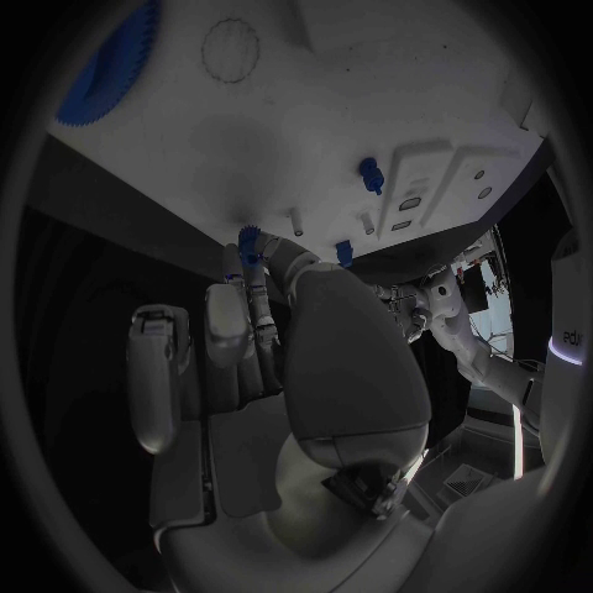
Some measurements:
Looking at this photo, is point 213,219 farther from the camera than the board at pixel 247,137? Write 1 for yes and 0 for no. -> 1
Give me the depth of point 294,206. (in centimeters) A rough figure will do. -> Approx. 13 cm.
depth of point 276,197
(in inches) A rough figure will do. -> Approx. 5 in.
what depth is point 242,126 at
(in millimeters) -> Approx. 65 mm.
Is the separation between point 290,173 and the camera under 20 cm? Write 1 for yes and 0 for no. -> 1
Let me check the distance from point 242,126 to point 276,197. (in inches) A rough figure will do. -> Approx. 2 in.
